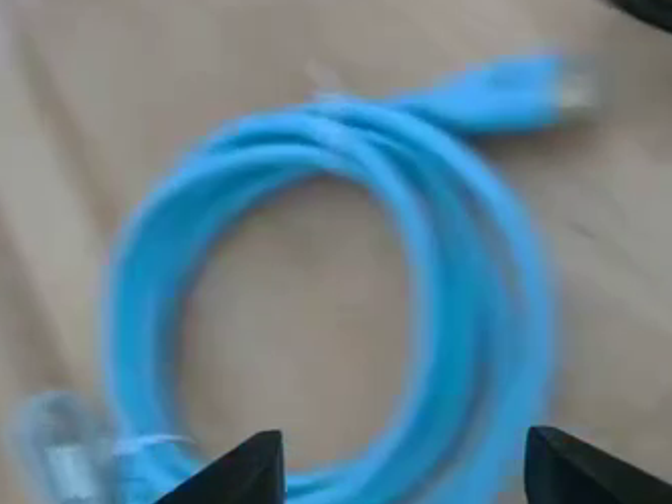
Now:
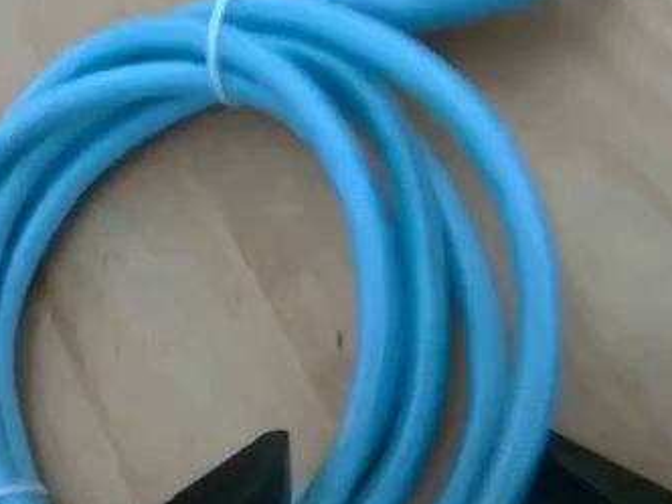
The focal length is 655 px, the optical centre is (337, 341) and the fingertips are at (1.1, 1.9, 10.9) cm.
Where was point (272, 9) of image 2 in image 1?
[364, 114]
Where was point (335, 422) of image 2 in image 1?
[394, 399]
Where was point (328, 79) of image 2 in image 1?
[404, 163]
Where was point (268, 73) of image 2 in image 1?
[358, 160]
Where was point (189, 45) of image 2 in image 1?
[300, 132]
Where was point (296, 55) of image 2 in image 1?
[382, 145]
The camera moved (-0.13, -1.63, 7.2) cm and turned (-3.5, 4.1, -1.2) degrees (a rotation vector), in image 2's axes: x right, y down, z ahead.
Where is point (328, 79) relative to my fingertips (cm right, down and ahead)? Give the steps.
In image 1: (404, 163)
Lens distortion: small
With the camera's turn undone = (404, 163) rotated by (3.5, -4.1, 1.2) degrees = (362, 121)
Parallax in y = 121 − 79 = 42 px
Pixels from centre = 121 − 341 = -220 px
Depth = (focal length × move down − pixels from centre × move ahead) ÷ parallax = (655 × (-1.63) − (-220) × 7.2) ÷ 42 = (-1067.65 − (-1584)) ÷ 42 = 516.35 ÷ 42 = 12.3 cm
Right of the camera = (x − centre x) × depth ÷ focal length = (328 − 337) × 12.3 ÷ 655 = -0.2 cm
Down from the camera = (y − centre y) × depth ÷ focal length = (79 − 341) × 12.3 ÷ 655 = -4.9 cm
From the fingertips = (right, down, depth) − fingertips = (-0.2, -4.9, 12.3) − (1.1, 1.9, 10.9) = (-1.3, -6.8, 1.4) cm
Is that point where the fingertips would close? no
